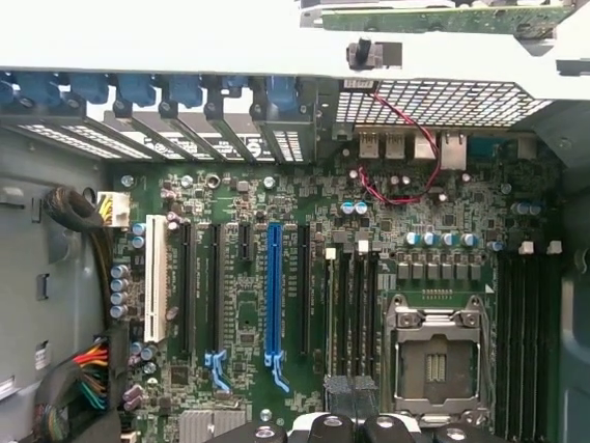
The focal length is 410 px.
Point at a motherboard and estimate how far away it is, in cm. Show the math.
Position in the image: (274, 288)
Opposite edges: (115, 317), (502, 282)
Size in the image = √((502 − 115)² + (317 − 282)²) = 389 px
True size ≈ 27.7 cm
Depth = focal length × true size / size in the image = 410 × 27.7 / 389 = 29.2 cm
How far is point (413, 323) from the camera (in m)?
0.292
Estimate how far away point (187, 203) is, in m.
0.292
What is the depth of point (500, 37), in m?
0.144
